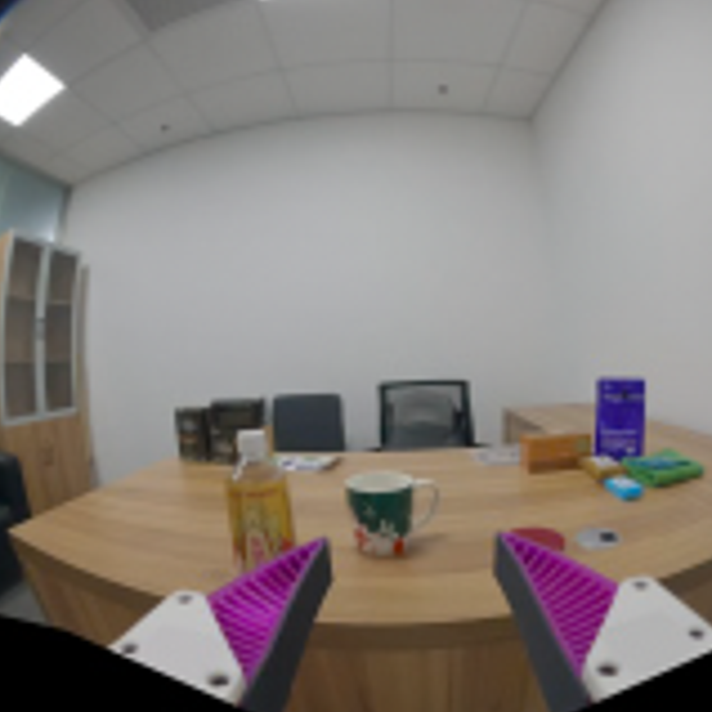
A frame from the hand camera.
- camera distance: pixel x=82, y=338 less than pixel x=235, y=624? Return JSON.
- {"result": false}
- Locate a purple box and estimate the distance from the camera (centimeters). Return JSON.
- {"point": [620, 414], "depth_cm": 71.4}
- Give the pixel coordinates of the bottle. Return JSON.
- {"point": [261, 494]}
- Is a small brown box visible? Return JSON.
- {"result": true}
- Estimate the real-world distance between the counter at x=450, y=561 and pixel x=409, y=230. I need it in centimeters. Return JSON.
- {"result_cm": 193.8}
